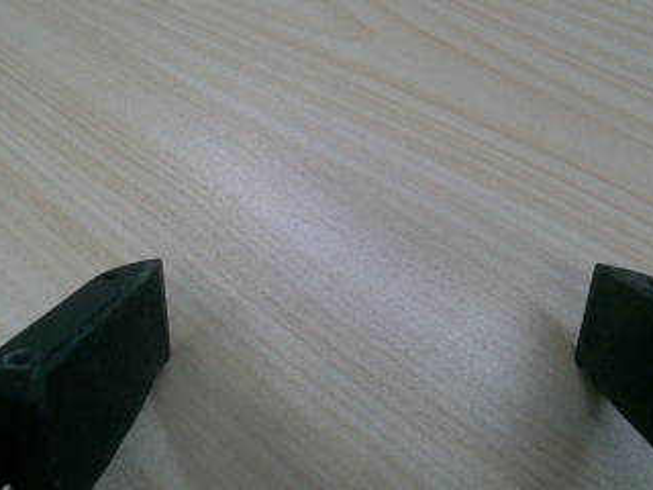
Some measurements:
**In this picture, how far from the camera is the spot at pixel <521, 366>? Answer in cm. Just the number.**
9.8

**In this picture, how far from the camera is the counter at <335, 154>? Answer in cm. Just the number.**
12.5

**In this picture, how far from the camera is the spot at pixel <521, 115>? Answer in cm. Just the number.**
13.1

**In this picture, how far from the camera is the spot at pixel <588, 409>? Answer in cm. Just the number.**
9.4

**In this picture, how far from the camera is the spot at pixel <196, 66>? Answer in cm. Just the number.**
14.1

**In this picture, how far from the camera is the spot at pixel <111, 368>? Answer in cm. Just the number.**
6.7

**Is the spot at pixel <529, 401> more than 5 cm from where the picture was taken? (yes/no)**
yes

